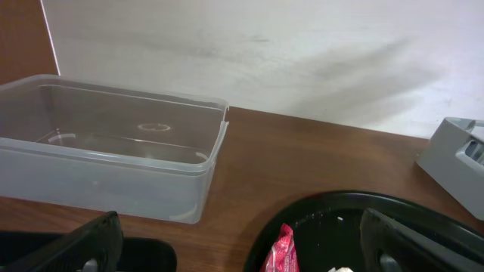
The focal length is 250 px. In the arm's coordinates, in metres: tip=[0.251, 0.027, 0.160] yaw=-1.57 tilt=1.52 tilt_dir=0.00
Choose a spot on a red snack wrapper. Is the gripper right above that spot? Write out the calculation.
Red snack wrapper: pixel (281, 260)
Spot straight below the gripper: below the image
Offset right in the image ~ 0.056 m
Offset up in the image ~ 0.079 m
Image right, in the arm's axes = (cos(yaw), sin(yaw)) = (cos(-1.57), sin(-1.57)) = (0.001, -1.000)
Image up, in the arm's axes = (-sin(yaw), cos(yaw)) = (1.000, 0.001)
Move = offset right * image right + offset up * image up = 0.056 * (0.001, -1.000) + 0.079 * (1.000, 0.001) = (0.079, -0.056) m
Goal = tip + move = (0.251, 0.027) + (0.079, -0.056) = (0.330, -0.029) m
Distance to move = sqrt(0.079**2 + (-0.056)**2) = 0.097 m
Lined up (within 0.02 m)? 0.097 >= 0.02, so no
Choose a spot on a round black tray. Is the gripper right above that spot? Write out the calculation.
Round black tray: pixel (323, 217)
Spot straight below the gripper: below the image
Offset right in the image ~ 0.131 m
Offset up in the image ~ 0.168 m
Image right, in the arm's axes = (cos(yaw), sin(yaw)) = (cos(-1.57), sin(-1.57)) = (0.001, -1.000)
Image up, in the arm's axes = (-sin(yaw), cos(yaw)) = (1.000, 0.001)
Move = offset right * image right + offset up * image up = 0.131 * (0.001, -1.000) + 0.168 * (1.000, 0.001) = (0.168, -0.131) m
Goal = tip + move = (0.251, 0.027) + (0.168, -0.131) = (0.419, -0.104) m
Distance to move = sqrt(0.168**2 + (-0.131)**2) = 0.213 m
Lined up (within 0.02 m)? 0.213 >= 0.02, so no
